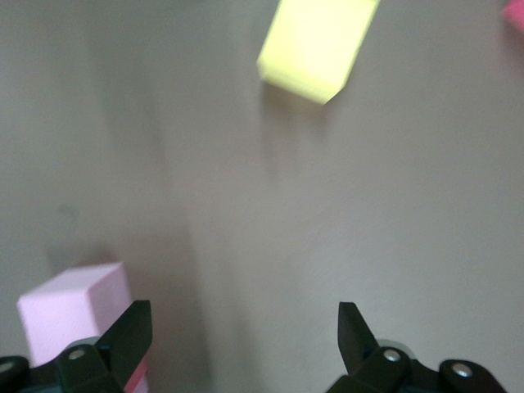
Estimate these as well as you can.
If the pink block at (75, 306) were slid to the yellow block at (315, 36), which way would it move in the image, down or up?
Answer:
up
Would the pink block at (75, 306) need to move right or left in this photo to end up aligned with the gripper?
Answer:
right
To line up with the yellow block at (315, 36), should the gripper sidestep left or right?
Answer:
right
fingertips short of the pink block at (75, 306) after moving the gripper 2 in forward? Answer yes or no.
Answer:
yes
